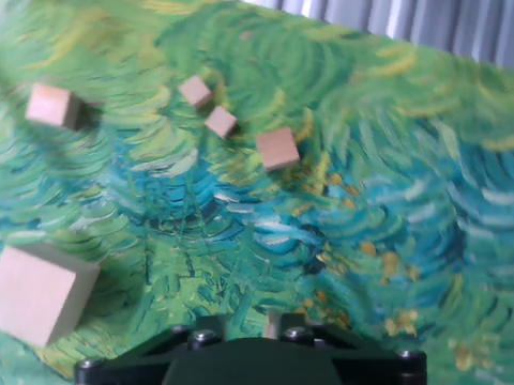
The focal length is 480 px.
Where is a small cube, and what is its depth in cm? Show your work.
Location: (275, 143)
Opposite edges: (272, 132), (283, 167)
Size in pixels = √((283 − 272)² + (167 − 132)²) = 37 px
Real size ≈ 3.1 cm
Distance from the camera = focal length × real size / size in pixels = 480 × 3.1 / 37 = 40.2 cm
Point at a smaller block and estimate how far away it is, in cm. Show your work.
Location: (221, 122)
Opposite edges: (210, 114), (231, 130)
Size in pixels = √((231 − 210)² + (130 − 114)²) = 26 px
Real size ≈ 2.3 cm
Distance from the camera = focal length × real size / size in pixels = 480 × 2.3 / 26 = 42.5 cm
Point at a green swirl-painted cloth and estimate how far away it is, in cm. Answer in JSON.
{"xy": [419, 236], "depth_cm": 42.7}
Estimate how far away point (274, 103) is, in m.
0.433
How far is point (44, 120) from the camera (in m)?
0.402
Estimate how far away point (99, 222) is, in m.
0.424
